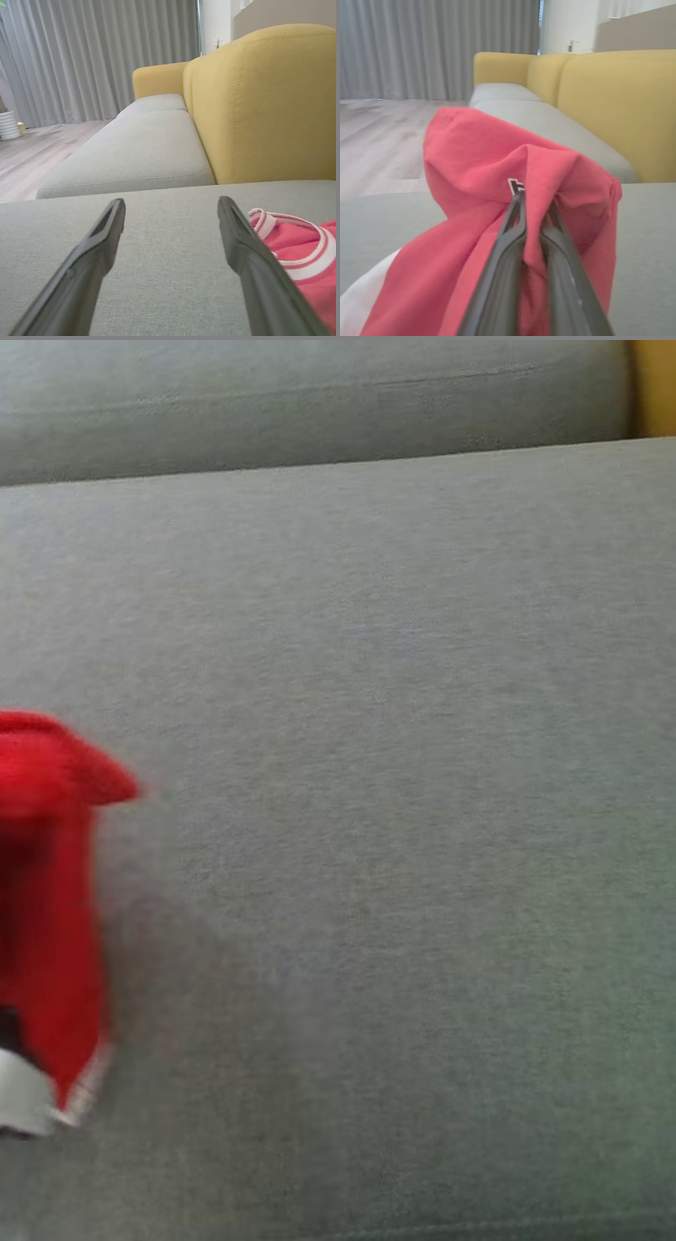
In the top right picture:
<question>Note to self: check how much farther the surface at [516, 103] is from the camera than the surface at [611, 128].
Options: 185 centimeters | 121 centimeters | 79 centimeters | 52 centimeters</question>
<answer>52 centimeters</answer>
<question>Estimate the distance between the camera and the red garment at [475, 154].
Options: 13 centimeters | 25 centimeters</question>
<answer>13 centimeters</answer>
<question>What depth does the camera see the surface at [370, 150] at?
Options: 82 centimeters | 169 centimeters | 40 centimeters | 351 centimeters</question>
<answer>169 centimeters</answer>
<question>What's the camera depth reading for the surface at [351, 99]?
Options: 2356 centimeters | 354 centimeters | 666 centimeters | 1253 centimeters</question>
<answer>354 centimeters</answer>
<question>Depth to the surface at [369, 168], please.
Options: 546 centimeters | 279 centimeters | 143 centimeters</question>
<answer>143 centimeters</answer>
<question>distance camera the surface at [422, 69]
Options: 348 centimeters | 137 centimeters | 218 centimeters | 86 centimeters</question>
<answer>348 centimeters</answer>
